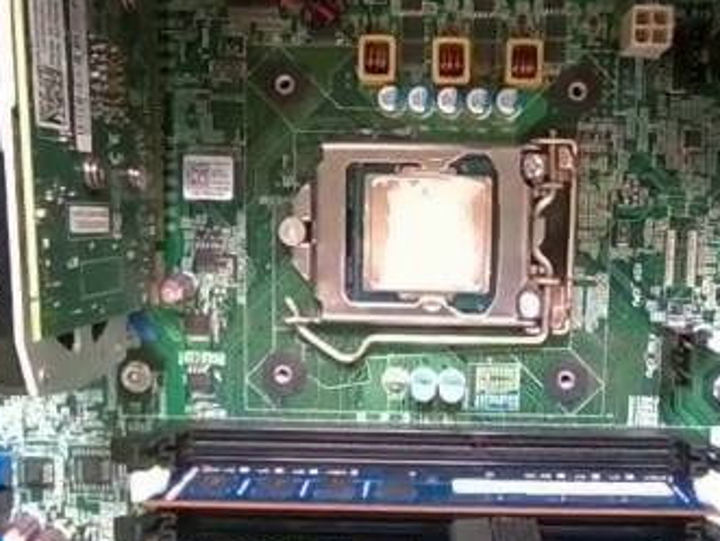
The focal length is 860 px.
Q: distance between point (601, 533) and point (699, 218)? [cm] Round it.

9 centimeters.

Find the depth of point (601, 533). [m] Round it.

0.21 meters.

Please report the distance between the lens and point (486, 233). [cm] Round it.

22 centimeters.

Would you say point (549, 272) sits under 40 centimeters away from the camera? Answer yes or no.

Yes.

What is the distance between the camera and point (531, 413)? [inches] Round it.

9 inches.

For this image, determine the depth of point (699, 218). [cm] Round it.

22 centimeters.

